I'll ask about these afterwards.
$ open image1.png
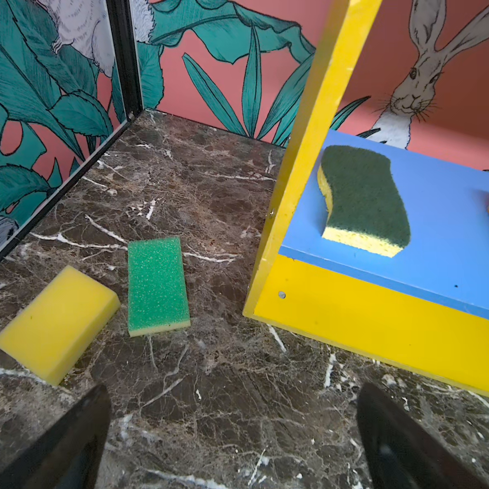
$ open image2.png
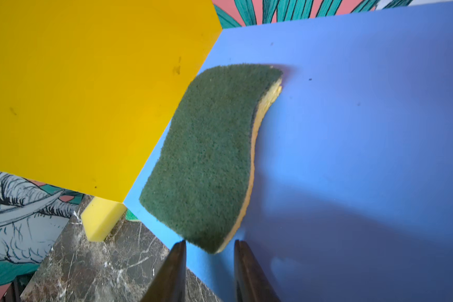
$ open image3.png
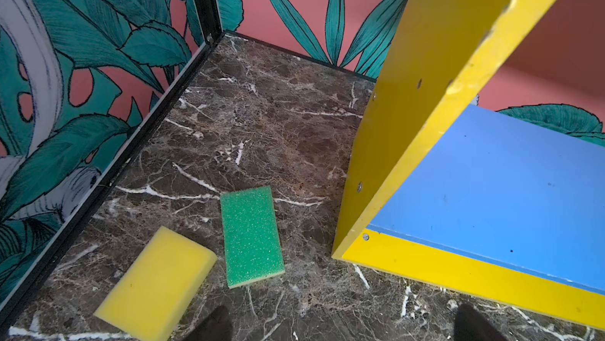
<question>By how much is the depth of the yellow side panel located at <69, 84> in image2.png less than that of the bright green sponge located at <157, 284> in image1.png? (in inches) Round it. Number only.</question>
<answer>9</answer>
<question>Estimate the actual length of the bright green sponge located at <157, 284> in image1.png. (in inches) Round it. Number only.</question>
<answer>5</answer>
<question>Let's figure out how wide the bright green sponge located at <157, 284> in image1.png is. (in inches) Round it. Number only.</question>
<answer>3</answer>
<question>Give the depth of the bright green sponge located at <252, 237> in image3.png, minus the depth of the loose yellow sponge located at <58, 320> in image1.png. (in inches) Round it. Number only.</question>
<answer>2</answer>
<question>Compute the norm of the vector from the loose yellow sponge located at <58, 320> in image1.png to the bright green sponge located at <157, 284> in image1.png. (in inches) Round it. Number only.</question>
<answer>4</answer>
